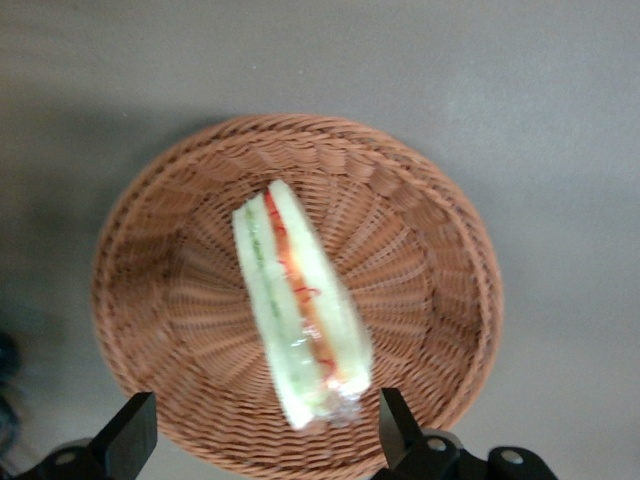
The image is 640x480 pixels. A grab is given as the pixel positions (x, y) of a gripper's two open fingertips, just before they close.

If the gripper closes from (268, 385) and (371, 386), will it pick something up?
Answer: Yes

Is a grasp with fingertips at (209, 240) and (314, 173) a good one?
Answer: No

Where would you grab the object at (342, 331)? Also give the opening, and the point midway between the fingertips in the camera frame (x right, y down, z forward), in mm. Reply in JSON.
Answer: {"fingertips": [[251, 376], [381, 311]], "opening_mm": 89, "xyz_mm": [-5, 58, 226]}

